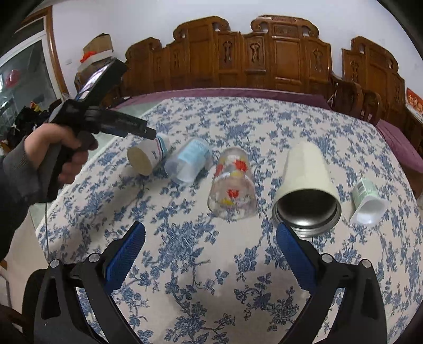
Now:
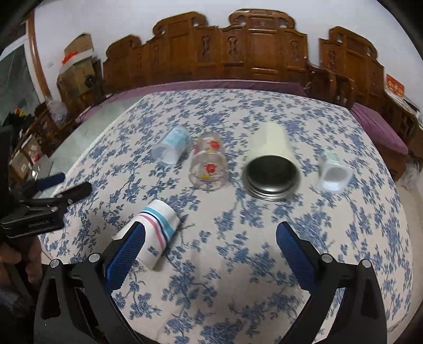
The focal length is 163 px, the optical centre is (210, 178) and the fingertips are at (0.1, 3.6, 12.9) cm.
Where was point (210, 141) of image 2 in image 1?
[235, 161]
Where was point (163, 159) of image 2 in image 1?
[178, 176]
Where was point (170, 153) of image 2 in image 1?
[187, 170]
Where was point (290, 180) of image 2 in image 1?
[326, 213]
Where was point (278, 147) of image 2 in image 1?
[318, 174]
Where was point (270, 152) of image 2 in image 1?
[309, 180]
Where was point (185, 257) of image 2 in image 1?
[195, 298]
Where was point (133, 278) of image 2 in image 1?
[134, 312]
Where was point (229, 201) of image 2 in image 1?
[253, 236]
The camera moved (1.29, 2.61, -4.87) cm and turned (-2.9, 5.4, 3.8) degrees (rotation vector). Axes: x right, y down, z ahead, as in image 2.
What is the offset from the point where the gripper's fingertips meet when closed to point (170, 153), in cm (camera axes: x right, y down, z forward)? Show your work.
In image 1: (187, 170)
Lens distortion: small
Corrected for the turn = (187, 170) rotated by (2.9, -5.4, -3.8) degrees = (170, 164)
Disparity in y = 164 − 153 = 11 px
Pixels from centre = 164 − 178 = -14 px
Depth = (focal length × move down − pixels from centre × move ahead) ÷ disparity = (163 × 2.61 − (-14) × (-4.87)) ÷ 11 = (425.43 − 68.18) ÷ 11 = 357.25 ÷ 11 = 32.5 cm
Right of the camera = (x − centre x) × depth ÷ focal length = (170 − 210) × 32.5 ÷ 163 = -8.0 cm
Down from the camera = (y − centre y) × depth ÷ focal length = (153 − 178) × 32.5 ÷ 163 = -5.0 cm
From the fingertips = (right, down, depth) − fingertips = (-8.0, -5.0, 32.5) − (0.1, 3.6, 12.9) = (-8.1, -8.6, 19.6) cm
Between the fingers? no
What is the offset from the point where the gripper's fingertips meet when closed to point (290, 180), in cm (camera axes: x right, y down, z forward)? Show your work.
In image 1: (326, 213)
Lens distortion: too large to triangulate
Depth by eye ≈ 24.4 cm
Right of the camera ≈ 13.0 cm
Down from the camera ≈ 0.3 cm
From the fingertips = (right, down, depth) − fingertips = (13.0, 0.3, 24.4) − (0.1, 3.6, 12.9) = (12.9, -3.3, 11.5) cm
Between the fingers? no
